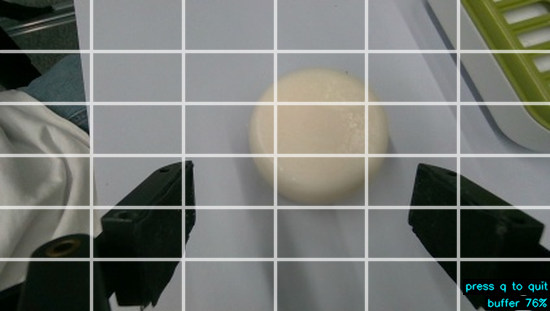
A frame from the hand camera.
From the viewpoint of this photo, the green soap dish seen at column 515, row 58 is 13.1 centimetres away.
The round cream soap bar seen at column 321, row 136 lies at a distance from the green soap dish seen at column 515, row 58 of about 10.1 centimetres.
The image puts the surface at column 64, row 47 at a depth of 82.9 centimetres.
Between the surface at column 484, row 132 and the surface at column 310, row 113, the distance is 10.7 centimetres.
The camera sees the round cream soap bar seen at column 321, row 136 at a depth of 12.1 centimetres.
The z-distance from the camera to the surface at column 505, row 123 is 14.3 centimetres.
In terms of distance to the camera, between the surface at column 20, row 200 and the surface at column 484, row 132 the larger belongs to the surface at column 20, row 200.
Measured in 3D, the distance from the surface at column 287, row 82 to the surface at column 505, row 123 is 11.4 centimetres.
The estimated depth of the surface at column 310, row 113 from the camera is 12.5 centimetres.
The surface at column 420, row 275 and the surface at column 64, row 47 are 105.1 centimetres apart.
